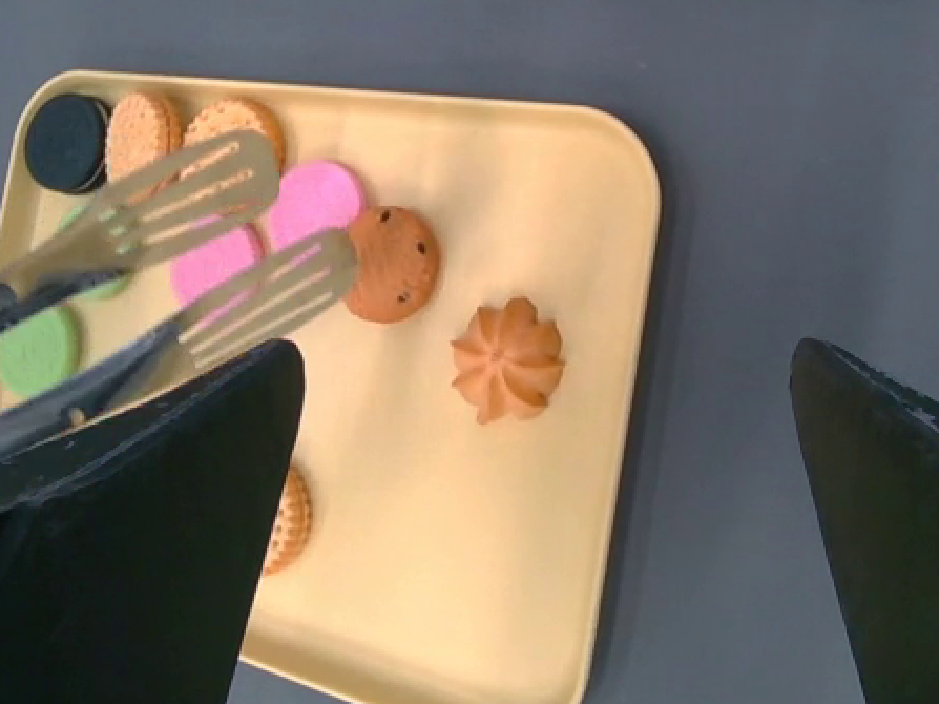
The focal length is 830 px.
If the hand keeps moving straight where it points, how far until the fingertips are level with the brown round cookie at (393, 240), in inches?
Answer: Estimated 4.6 in.
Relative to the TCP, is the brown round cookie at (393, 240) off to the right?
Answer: No.
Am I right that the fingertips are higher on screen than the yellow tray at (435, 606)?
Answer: Yes.
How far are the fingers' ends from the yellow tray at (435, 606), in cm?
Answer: 18.9 cm away.
